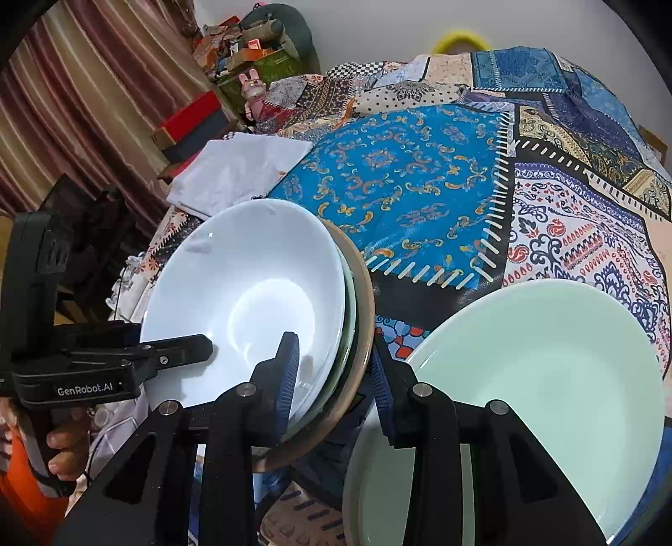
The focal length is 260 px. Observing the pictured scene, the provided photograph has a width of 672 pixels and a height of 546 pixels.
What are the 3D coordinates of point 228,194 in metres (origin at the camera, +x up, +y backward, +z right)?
(0.216, -0.599, -0.254)

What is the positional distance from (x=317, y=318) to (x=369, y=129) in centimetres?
24.0

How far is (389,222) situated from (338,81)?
870mm

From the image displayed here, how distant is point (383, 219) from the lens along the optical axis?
0.649 ft

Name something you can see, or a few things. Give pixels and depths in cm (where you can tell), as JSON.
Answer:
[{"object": "patchwork cloth", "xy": [399, 177], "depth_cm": 21.9}, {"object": "green plate", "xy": [546, 378]}]

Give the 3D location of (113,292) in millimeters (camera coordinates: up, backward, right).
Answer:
(-39, -593, -661)

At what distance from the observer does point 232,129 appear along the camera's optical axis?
892mm

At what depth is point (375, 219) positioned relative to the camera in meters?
0.200

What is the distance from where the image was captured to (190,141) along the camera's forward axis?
0.766 m

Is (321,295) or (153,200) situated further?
(153,200)

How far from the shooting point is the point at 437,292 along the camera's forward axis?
0.148m

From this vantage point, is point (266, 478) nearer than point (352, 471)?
No

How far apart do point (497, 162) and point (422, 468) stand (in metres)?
0.243

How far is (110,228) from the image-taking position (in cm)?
84.8

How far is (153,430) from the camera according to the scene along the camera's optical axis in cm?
5.2

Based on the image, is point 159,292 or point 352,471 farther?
point 159,292

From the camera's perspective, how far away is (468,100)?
33.8 centimetres

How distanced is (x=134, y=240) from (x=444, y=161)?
1.623 meters
